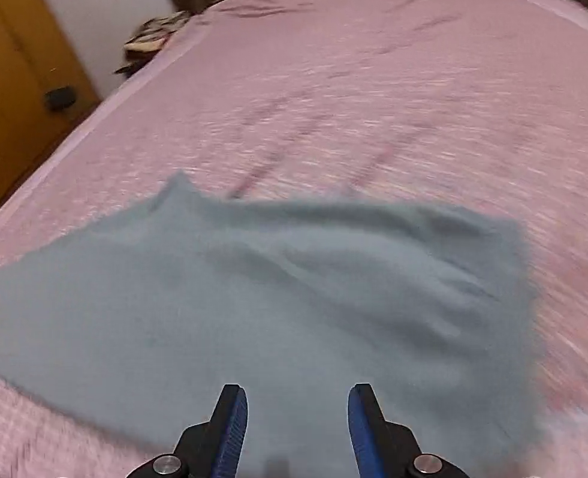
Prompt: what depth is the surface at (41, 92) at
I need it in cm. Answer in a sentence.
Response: The distance from the camera to the surface at (41, 92) is 223.6cm.

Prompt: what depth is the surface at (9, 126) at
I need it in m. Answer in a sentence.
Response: The depth of the surface at (9, 126) is 2.040m.

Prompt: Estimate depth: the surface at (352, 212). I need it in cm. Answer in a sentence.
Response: The distance from the camera to the surface at (352, 212) is 29.4cm.

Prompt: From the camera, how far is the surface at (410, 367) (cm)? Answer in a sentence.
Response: The estimated depth of the surface at (410, 367) from the camera is 19.9cm.

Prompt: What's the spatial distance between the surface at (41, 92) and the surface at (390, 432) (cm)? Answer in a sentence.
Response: The segment joining the surface at (41, 92) and the surface at (390, 432) has a length of 316.5cm.

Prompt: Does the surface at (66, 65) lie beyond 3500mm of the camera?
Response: no

